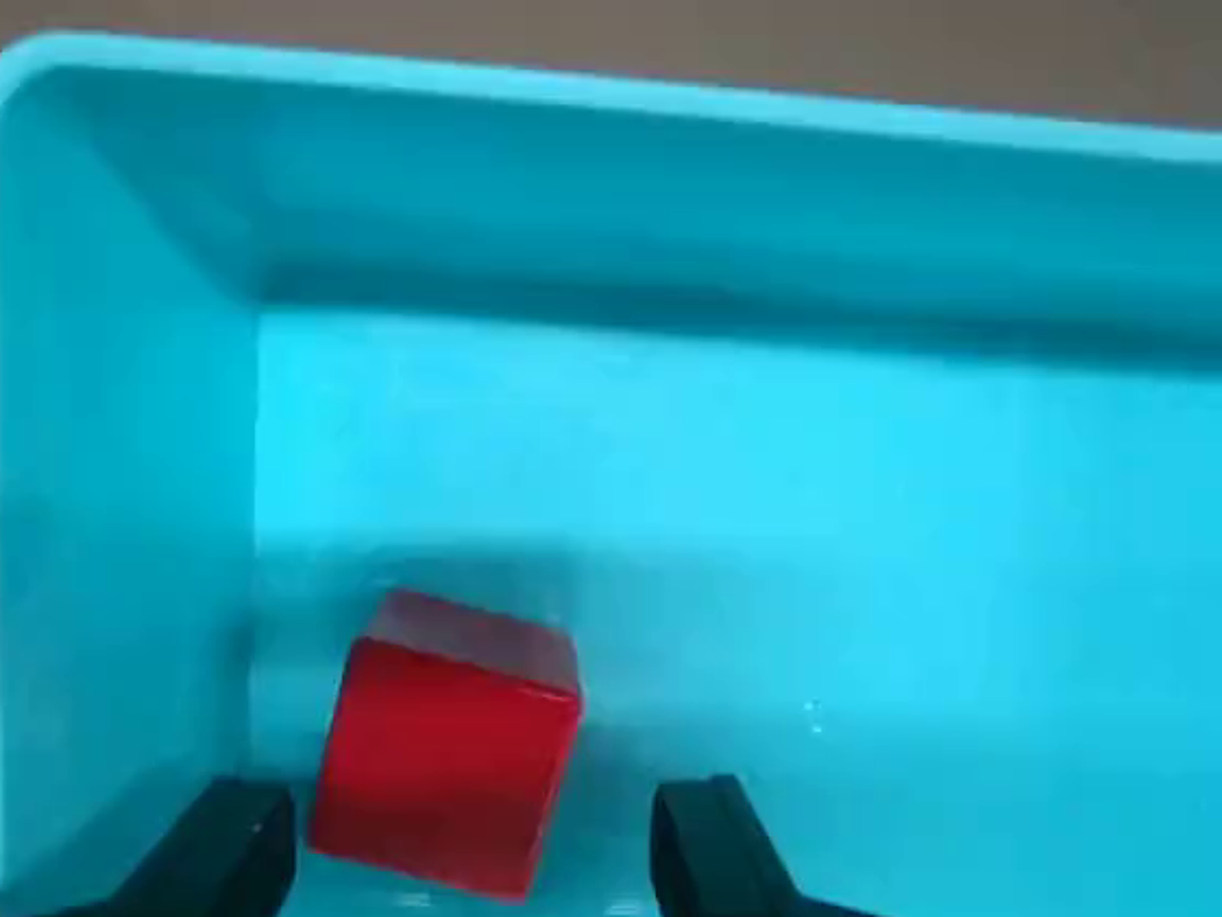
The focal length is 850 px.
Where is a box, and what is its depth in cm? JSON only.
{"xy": [110, 436], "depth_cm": 14.5}
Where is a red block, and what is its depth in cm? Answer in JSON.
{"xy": [447, 741], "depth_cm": 17.4}
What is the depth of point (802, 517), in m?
0.22
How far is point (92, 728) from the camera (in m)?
0.14
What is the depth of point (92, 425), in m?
0.14
